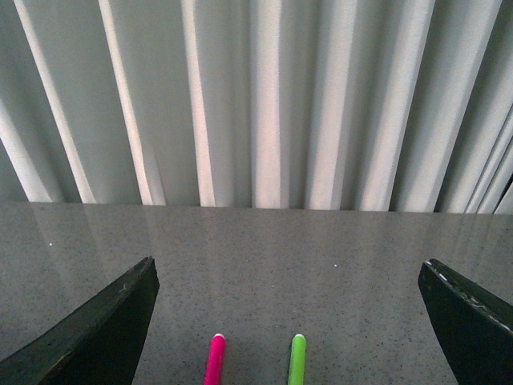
Q: What planar move lines the claw up with the pink pen, no forward motion? Measure in millimetres. Return JSON. Positive means right and down.
A: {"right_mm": -55, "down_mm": 266}
Q: I want to know how far the green marker is from the camera. Measure in millimetres. Return JSON.
A: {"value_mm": 365}
Q: how far ahead of the gripper tips is the pink pen along its axis
Measure in millimetres. Return JSON.
A: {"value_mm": 133}
Q: What's the vertical misalignment between the gripper heading and the green marker, seen in the wrist cam? Measure in millimetres. Return JSON. Positive means down.
A: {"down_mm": 269}
Q: Does the green marker lie on the left-hand or right-hand side of the gripper? Return JSON.
A: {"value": "right"}
